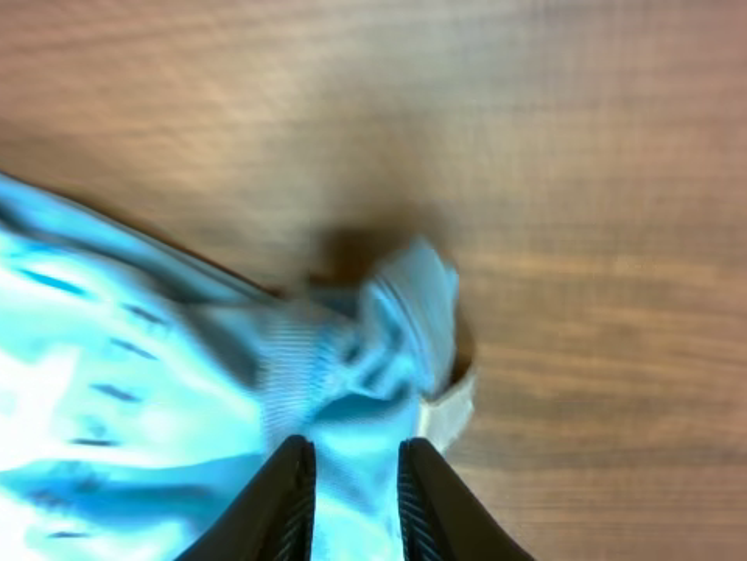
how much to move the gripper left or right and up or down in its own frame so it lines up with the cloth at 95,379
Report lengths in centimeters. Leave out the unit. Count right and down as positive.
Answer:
[-10.7, 5.2]
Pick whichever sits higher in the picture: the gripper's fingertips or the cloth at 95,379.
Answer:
the cloth at 95,379
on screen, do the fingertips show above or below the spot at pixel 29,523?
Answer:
above
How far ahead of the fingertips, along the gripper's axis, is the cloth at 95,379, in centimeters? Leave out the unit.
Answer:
9.7
